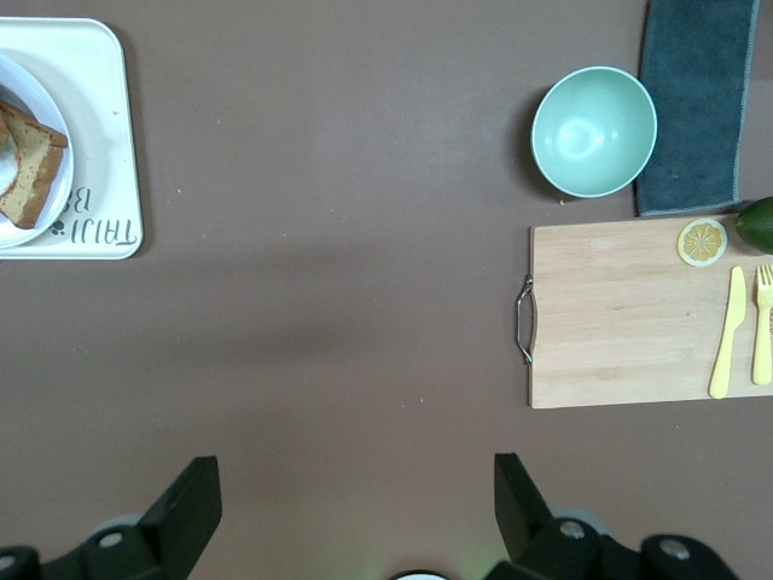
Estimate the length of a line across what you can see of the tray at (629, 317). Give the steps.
Physical size: about 23.5 cm
Edges: (646, 219), (654, 400)
Apparent size = sqrt((654 - 646)^2 + (400 - 219)^2) = 181 px
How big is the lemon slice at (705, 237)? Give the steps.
Physical size: about 5.9 cm
Edges: (684, 260), (720, 223)
Apparent size = sqrt((720 - 684)^2 + (260 - 223)^2) = 52 px
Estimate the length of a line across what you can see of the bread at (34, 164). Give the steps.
Physical size: about 12.3 cm
Edges: (34, 119), (34, 226)
Apparent size = 226 - 119 = 107 px
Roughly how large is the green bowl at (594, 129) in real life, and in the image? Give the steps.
Physical size: about 13.4 cm
Edges: (594, 67), (594, 196)
Apparent size = 196 - 67 = 129 px
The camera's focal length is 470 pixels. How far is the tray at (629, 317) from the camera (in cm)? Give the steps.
Distance from the camera = focal length * physical size / apparent size = 470 * 23.5 / 181 = 61.0 cm
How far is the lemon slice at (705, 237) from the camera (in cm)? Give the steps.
Distance from the camera = focal length * physical size / apparent size = 470 * 5.9 / 52 = 53.3 cm
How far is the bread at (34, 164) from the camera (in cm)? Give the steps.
Distance from the camera = focal length * physical size / apparent size = 470 * 12.3 / 107 = 54.0 cm
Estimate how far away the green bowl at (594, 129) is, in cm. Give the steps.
Distance from the camera = focal length * physical size / apparent size = 470 * 13.4 / 129 = 48.8 cm
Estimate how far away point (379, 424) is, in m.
0.623
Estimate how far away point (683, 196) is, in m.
0.554
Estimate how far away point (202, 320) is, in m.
0.592
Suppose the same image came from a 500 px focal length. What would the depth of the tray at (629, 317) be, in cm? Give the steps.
Distance from the camera = focal length * physical size / apparent size = 500 * 23.5 / 181 = 64.9 cm
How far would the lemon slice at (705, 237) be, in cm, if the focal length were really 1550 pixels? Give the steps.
Distance from the camera = focal length * physical size / apparent size = 1550 * 5.9 / 52 = 175.9 cm
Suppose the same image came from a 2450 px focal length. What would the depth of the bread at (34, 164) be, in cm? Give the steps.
Distance from the camera = focal length * physical size / apparent size = 2450 * 12.3 / 107 = 281.6 cm
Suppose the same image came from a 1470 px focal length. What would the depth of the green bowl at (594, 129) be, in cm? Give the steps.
Distance from the camera = focal length * physical size / apparent size = 1470 * 13.4 / 129 = 152.7 cm
